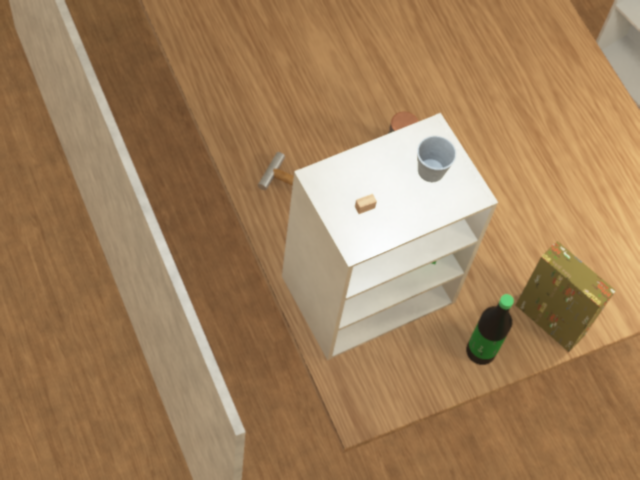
- Tell me: the block at (365, 203) or the spot at (275, 336), which is nearer the camera?
- the block at (365, 203)
- Find the distance between the bottle at (490, 332) and the camera. No need to be exact.
- 2.9 m
- Is the spot at (144, 59) nearer the camera than the cup at (435, 158), or is it the reverse?
- the cup at (435, 158)
- What's the 3D distance the block at (365, 203) to the bottle at (490, 332)? No need to be exact.
- 0.5 m
- What is the distance between the camera and the box at (564, 296)? No need to be exact.
- 2.9 m
- I'd like the distance from the camera to the spot at (183, 126). No need to be exact.
- 4.1 m
- i need the depth for the spot at (43, 383)
No need to be exact.
- 3.7 m
